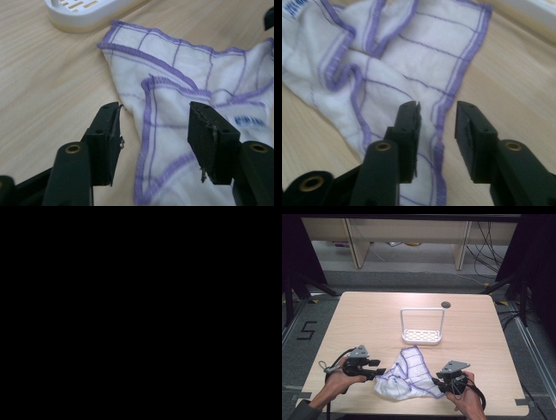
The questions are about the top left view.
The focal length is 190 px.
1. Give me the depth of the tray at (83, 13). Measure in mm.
208 millimeters
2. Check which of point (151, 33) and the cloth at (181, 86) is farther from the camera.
point (151, 33)
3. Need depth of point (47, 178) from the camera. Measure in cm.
6.7 centimeters
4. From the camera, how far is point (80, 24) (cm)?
21.3 centimeters
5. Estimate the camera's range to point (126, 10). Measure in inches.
9.9 inches
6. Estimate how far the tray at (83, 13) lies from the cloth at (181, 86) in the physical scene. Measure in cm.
13.7 centimeters
